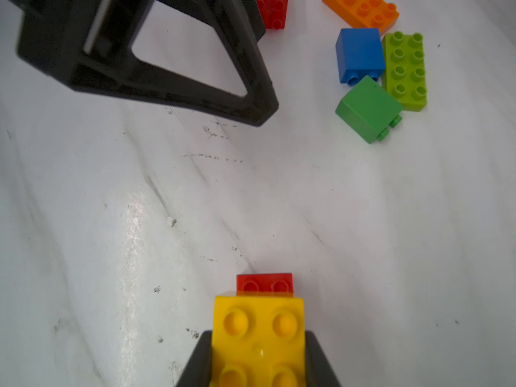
If the items were numbered upward starting from the bottom of the picture, which of the yellow lego brick located at (258,376) or the blue brick located at (357,46) gets the smaller number?

the yellow lego brick

Suppose the blue brick located at (357,46) and the yellow lego brick located at (258,376) trade spots. Would the blue brick located at (357,46) then be the one farther left in the image?

yes

Suppose the picture is drawn on a screen starting at its bottom row. Which shows up first, the yellow lego brick located at (258,376) or the blue brick located at (357,46)?

the yellow lego brick

Wiping the photo from its right edge toward its left edge, which gets reached sooner, the blue brick located at (357,46) or the yellow lego brick located at (258,376)?

the blue brick

